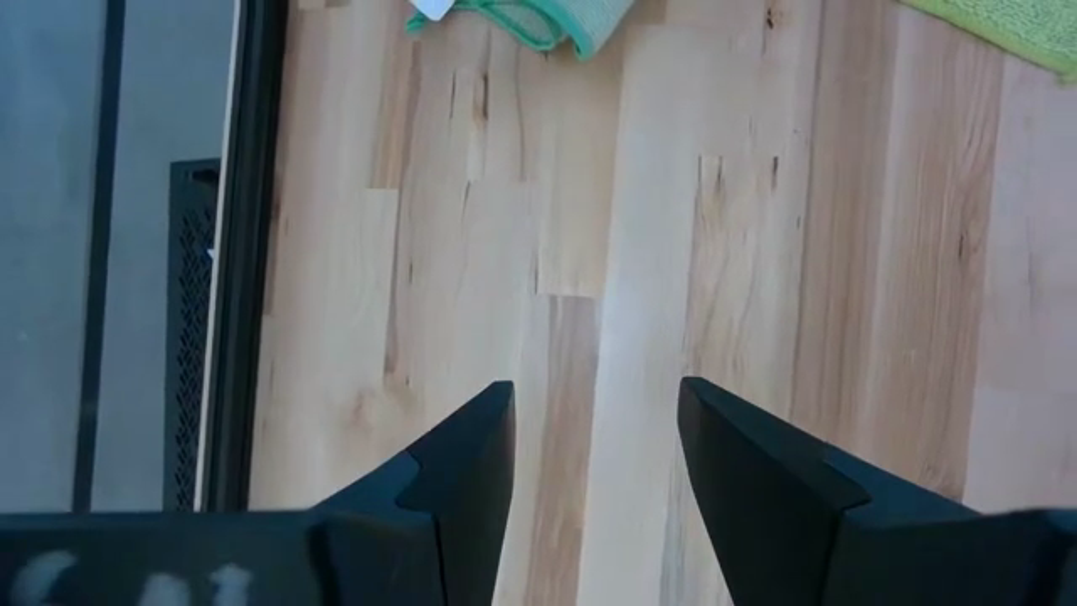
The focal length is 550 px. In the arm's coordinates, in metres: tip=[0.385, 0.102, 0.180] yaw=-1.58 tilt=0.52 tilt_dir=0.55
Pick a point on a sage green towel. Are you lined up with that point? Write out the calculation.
Sage green towel: at (1045, 36)
Where the gripper would land: (667, 375)
Offset right in the picture ~ 0.170 m
Offset up in the picture ~ 0.153 m
Picture right, in the arm's axes = (cos(yaw), sin(yaw)) = (cos(-1.58), sin(-1.58)) = (-0.009, -1.000)
Picture up, in the arm's axes = (-sin(yaw), cos(yaw)) = (1.000, -0.009)
Move = offset right * picture right + offset up * picture up = 0.170 * (-0.009, -1.000) + 0.153 * (1.000, -0.009) = (0.151, -0.171) m
Target = tip + move = (0.385, 0.102) + (0.151, -0.171) = (0.536, -0.069) m
Distance to move = sqrt(0.151**2 + (-0.171)**2) = 0.228 m
Lined up (within 0.02 m)? 0.228 >= 0.02, so no
